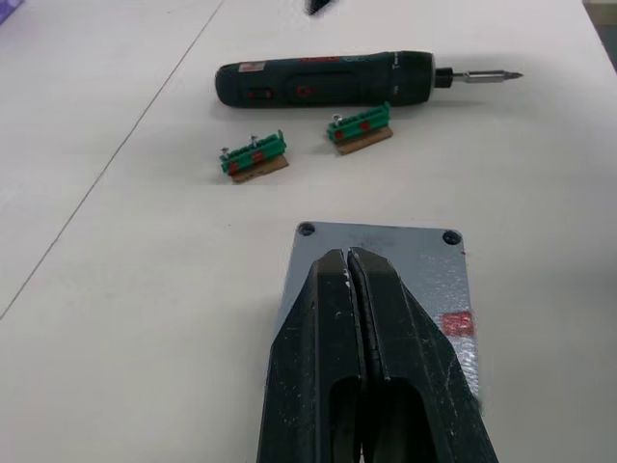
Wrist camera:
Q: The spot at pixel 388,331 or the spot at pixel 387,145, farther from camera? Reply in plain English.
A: Farther: the spot at pixel 387,145
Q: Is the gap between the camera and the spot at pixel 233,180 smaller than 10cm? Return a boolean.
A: False
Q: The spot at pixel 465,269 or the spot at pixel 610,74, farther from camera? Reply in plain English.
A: The spot at pixel 610,74 is farther.
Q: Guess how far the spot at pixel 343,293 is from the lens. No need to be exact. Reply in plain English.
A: It's 7cm away.
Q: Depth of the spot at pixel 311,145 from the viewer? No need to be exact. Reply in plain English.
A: About 27cm.
